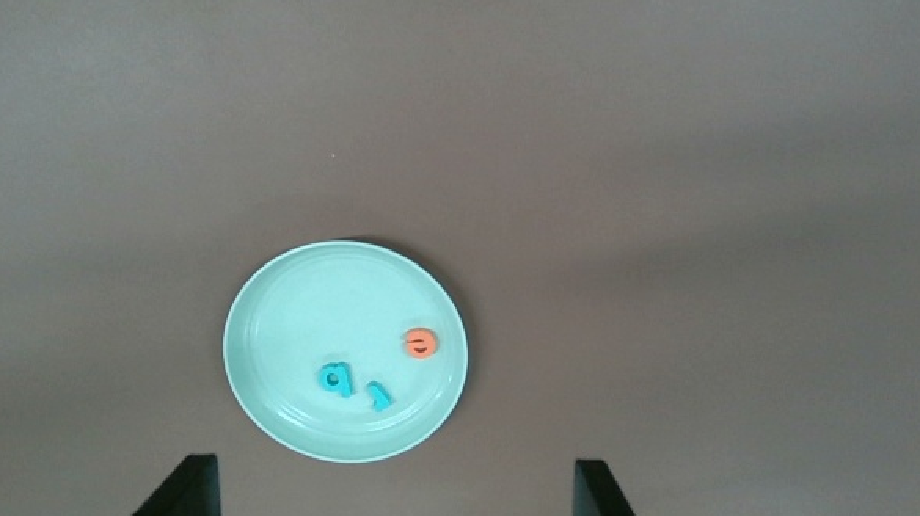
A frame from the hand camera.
The left/right gap between the gripper fingers and the green plate located at column 273, row 344 measures 12.7 cm left.
Counting only the direction the gripper points, the green plate located at column 273, row 344 is ahead of the jaw tips by 34.4 cm.
